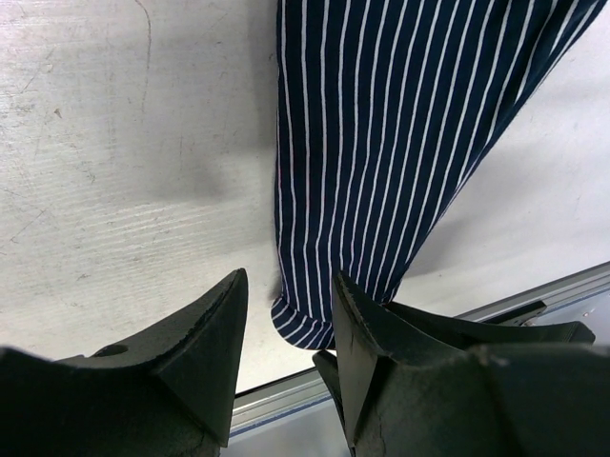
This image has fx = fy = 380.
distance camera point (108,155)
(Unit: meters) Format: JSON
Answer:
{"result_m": 0.13}
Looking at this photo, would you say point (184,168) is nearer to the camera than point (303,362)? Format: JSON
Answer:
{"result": true}
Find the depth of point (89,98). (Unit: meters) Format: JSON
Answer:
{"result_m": 0.12}
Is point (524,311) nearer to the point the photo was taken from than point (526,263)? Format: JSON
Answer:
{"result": false}
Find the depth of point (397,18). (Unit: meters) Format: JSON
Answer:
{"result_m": 0.13}
